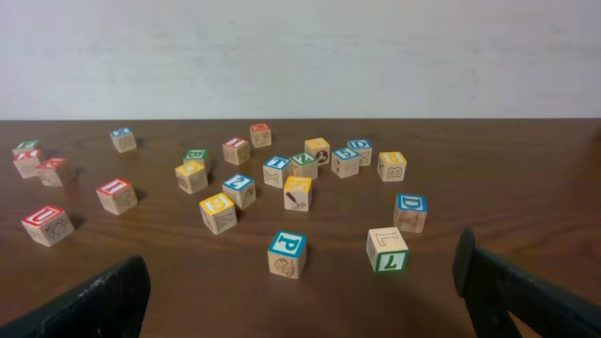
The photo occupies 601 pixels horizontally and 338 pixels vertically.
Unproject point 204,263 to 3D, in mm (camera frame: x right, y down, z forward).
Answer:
(-95, 98, 311)

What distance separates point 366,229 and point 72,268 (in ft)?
1.029

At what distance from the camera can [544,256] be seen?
308 millimetres

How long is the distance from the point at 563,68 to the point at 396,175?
415mm

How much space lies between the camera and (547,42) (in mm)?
528

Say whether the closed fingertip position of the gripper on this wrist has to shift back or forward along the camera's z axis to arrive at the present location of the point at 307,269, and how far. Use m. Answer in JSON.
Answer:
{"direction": "forward", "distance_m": 0.208}

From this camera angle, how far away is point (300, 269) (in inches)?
11.63

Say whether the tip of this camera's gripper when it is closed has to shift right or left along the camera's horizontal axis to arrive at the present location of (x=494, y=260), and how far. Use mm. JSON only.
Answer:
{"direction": "right", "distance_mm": 52}

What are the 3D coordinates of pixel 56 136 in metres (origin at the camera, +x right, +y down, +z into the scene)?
(-0.462, -0.060, 0.579)

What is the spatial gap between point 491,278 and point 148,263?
12.55 inches

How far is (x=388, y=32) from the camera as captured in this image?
1.747 feet

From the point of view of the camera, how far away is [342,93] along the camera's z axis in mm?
592

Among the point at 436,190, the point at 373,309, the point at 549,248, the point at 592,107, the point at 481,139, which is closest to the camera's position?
the point at 373,309

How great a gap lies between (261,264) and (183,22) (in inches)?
18.03

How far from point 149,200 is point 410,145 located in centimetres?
41.4

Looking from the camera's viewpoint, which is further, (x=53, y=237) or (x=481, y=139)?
(x=481, y=139)

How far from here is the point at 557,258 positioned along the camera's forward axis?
0.306 metres

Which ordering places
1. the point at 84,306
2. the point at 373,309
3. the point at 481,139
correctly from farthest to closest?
1. the point at 481,139
2. the point at 373,309
3. the point at 84,306

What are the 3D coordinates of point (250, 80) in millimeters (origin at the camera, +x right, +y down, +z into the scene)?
(-91, -169, 587)

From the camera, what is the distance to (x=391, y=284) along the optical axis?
0.936ft

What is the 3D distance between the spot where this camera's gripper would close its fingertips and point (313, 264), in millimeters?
223

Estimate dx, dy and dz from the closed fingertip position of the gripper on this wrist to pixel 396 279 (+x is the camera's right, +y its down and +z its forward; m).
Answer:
(0.095, 0.072, 0.196)

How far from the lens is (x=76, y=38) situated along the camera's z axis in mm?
564

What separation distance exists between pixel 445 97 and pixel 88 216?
0.618 meters

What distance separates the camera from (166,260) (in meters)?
0.316

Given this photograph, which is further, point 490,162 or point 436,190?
point 490,162
